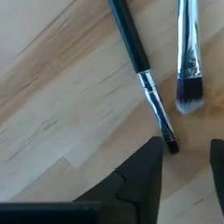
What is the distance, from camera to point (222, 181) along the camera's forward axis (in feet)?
0.28

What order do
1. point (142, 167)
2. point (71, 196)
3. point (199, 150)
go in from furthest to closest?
point (71, 196), point (199, 150), point (142, 167)

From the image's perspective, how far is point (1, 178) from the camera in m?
0.13

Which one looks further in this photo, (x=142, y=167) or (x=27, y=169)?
(x=27, y=169)

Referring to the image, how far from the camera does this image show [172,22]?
0.09 metres

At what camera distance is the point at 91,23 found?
9.7cm

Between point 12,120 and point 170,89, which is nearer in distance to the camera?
point 170,89

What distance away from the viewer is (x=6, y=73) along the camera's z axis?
113 millimetres

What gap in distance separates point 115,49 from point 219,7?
4.0 cm

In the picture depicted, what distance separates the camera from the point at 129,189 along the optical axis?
6.6cm

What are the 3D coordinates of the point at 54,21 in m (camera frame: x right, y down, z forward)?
(-0.021, -0.034, 0.101)

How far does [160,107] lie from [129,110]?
0.01 meters

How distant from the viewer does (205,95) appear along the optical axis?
93 mm

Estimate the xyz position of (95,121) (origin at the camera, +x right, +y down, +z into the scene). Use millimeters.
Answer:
(-6, 4, 109)

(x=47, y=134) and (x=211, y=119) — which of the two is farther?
(x=47, y=134)

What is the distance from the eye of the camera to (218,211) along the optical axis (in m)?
0.10

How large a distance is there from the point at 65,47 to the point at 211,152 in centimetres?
7.0

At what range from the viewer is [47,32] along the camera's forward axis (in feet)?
0.34

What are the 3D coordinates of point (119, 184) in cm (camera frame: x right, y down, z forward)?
(0.2, 1.9, 6.9)

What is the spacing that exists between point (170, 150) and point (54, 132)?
49 mm

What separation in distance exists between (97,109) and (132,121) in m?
0.01

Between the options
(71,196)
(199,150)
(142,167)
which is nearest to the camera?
(142,167)
